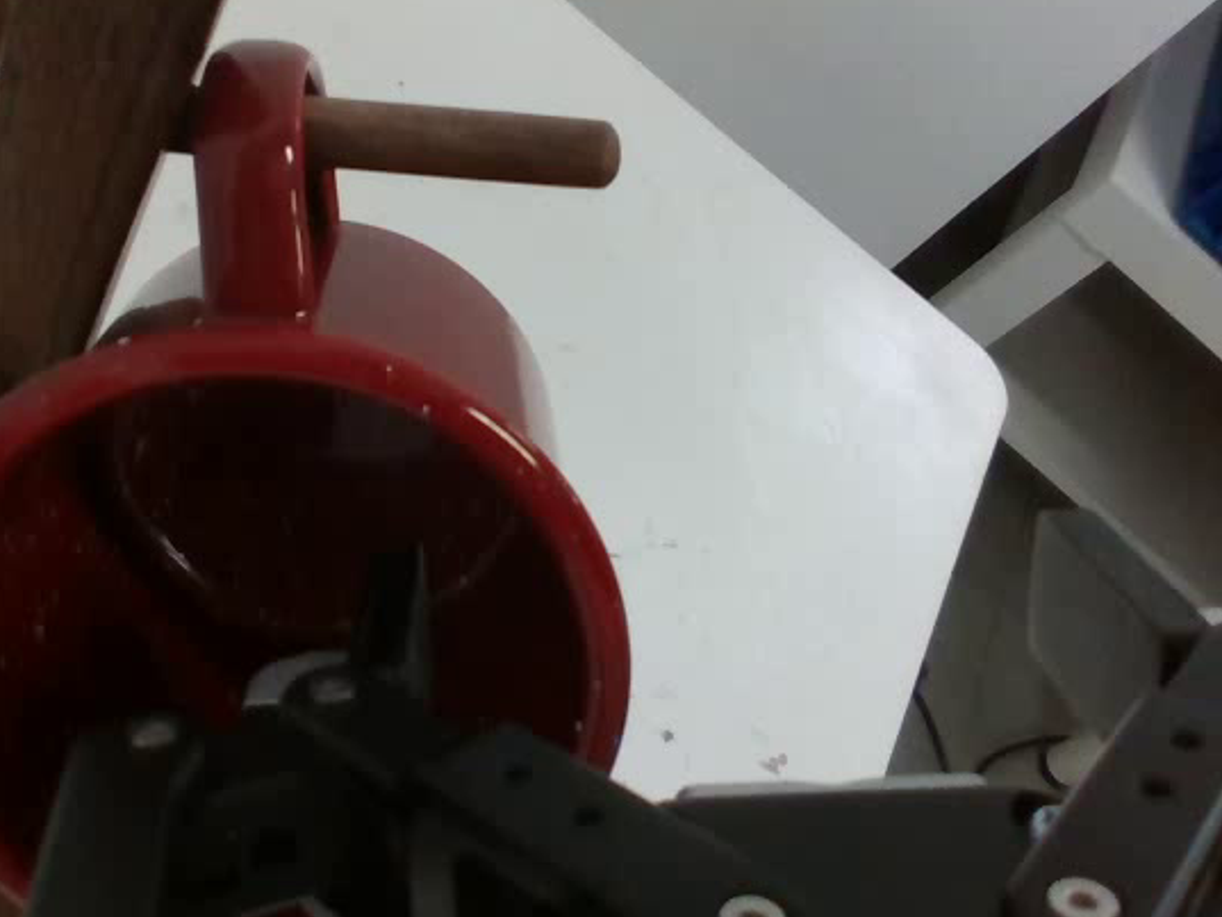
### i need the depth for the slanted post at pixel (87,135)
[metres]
0.189 metres

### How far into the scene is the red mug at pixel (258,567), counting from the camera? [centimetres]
25.5 centimetres

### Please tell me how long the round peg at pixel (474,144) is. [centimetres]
4.3 centimetres

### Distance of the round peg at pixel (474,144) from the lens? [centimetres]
18.6 centimetres

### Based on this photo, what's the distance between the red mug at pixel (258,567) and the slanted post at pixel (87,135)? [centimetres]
9.5 centimetres

